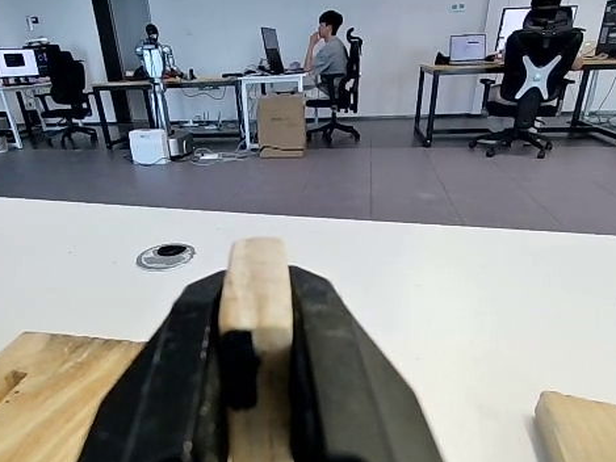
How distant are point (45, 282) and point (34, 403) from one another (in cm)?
16.3

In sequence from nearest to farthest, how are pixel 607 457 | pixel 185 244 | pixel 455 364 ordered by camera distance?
1. pixel 607 457
2. pixel 455 364
3. pixel 185 244

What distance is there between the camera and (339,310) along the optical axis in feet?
0.234

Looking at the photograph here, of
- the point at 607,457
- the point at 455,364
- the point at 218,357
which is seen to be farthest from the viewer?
the point at 455,364

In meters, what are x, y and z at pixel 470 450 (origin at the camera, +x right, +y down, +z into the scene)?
(0.071, 0.097, 0.181)

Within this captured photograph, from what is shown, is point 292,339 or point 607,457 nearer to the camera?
point 292,339

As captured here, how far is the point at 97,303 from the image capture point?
0.271 m

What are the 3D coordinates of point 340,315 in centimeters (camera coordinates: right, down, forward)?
(0.6, 1.5, 7.0)

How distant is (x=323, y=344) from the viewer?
63mm

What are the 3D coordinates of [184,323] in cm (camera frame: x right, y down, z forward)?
(-2.1, 1.6, 6.7)

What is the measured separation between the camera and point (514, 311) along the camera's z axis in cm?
26.6

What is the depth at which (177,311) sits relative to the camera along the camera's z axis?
7.0cm

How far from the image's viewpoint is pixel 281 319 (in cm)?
6.7

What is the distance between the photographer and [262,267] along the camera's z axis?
0.080 metres

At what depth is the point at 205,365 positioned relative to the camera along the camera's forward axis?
0.060 meters

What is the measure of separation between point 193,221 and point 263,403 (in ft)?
1.145

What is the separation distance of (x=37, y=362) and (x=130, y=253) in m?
0.158

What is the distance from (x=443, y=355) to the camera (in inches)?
9.19

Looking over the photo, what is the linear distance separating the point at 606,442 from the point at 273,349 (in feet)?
0.553

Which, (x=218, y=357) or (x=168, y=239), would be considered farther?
(x=168, y=239)

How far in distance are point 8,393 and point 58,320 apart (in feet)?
0.283

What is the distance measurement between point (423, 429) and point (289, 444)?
25 millimetres

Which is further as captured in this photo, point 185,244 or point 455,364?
point 185,244
